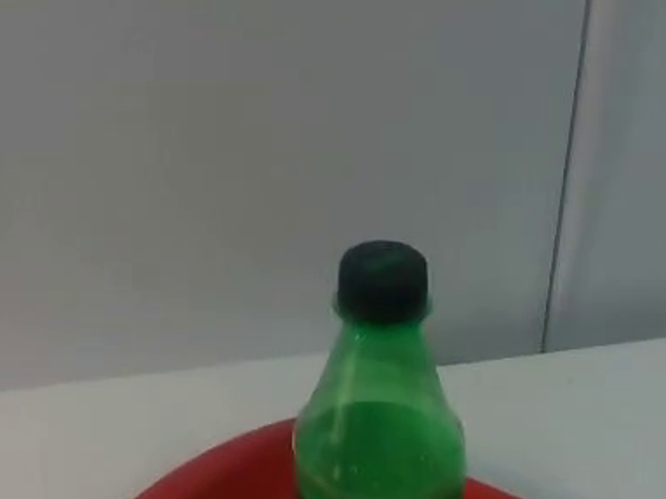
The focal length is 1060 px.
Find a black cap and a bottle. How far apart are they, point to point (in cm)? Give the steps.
Black cap: pixel (381, 275), depth: about 33.9 cm
Bottle: pixel (378, 430), depth: about 37.0 cm
Offset across the image: about 5.2 cm
Depth offset = 37.0 - 33.9 = 3.1 cm
Distance = sqrt(offset across the image^2 + depth offset^2) = sqrt(5.2^2 + 3.1^2) = 6.1 cm
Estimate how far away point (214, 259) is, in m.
0.633
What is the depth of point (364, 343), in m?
0.349
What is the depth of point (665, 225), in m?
0.696
